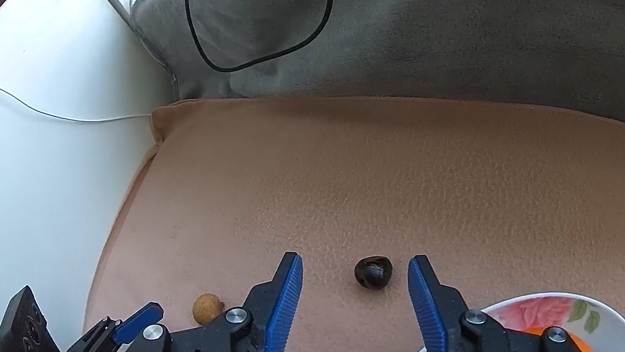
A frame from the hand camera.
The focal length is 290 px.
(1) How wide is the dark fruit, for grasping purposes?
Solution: 1.0 inches
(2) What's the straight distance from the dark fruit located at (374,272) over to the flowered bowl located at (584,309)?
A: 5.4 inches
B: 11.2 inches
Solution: A
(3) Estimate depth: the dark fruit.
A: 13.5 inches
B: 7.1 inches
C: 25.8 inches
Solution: B
